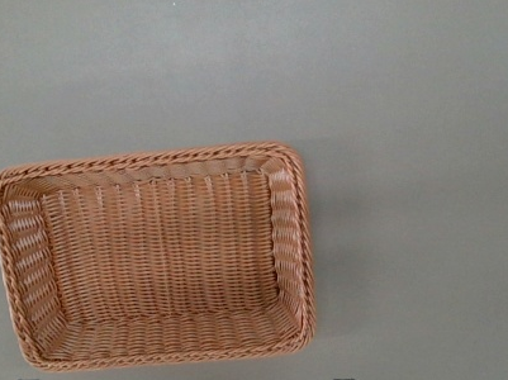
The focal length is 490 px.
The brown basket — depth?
about 563 mm
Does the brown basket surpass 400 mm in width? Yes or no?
no
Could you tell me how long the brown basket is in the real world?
about 342 mm
